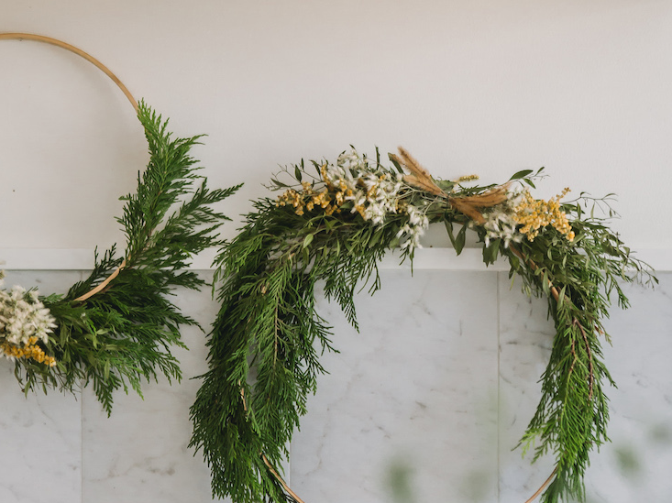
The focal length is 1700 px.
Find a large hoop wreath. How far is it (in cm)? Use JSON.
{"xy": [344, 264], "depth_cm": 176.3}
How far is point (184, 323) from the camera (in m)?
1.812
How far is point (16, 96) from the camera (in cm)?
183.4
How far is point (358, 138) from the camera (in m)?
1.840
